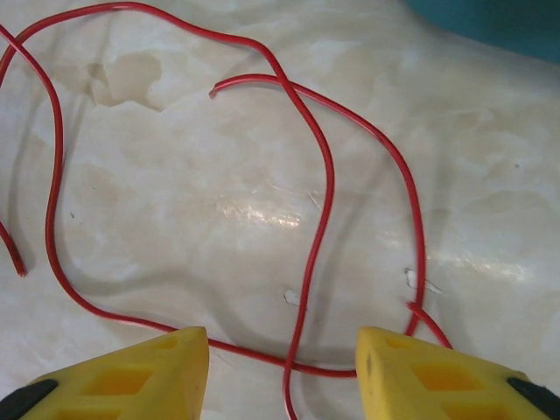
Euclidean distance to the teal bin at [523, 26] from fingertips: 14.6 cm
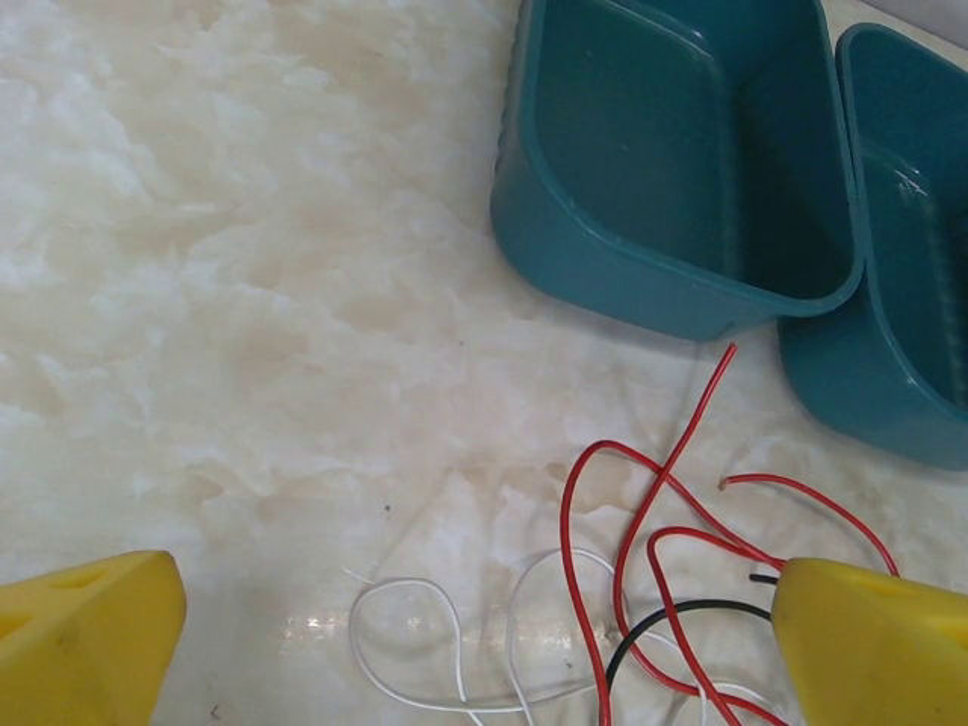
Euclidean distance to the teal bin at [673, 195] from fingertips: 28.0 cm
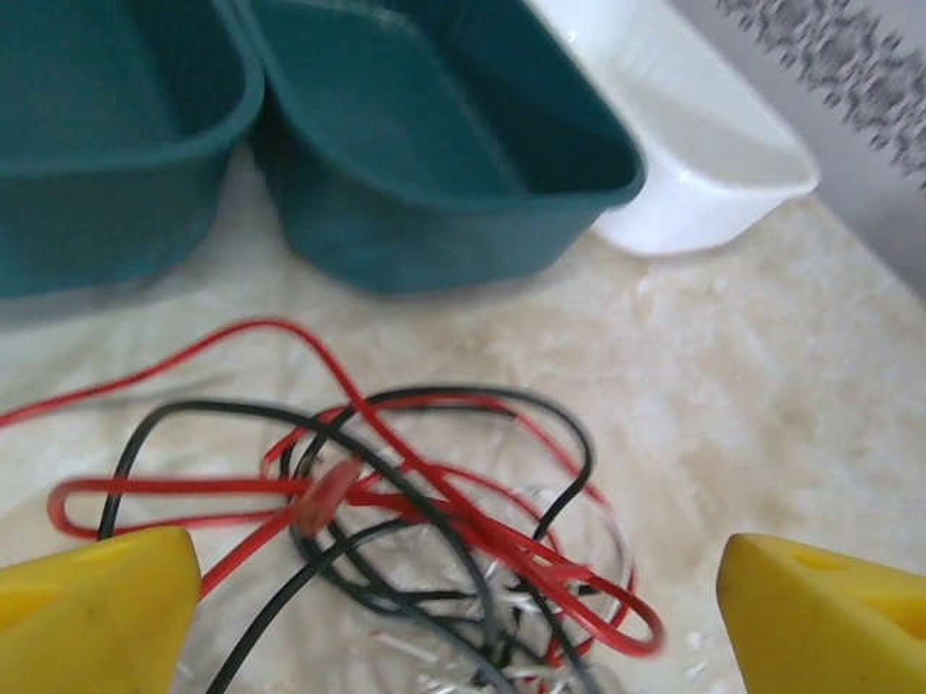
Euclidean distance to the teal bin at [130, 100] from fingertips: 24.0 cm
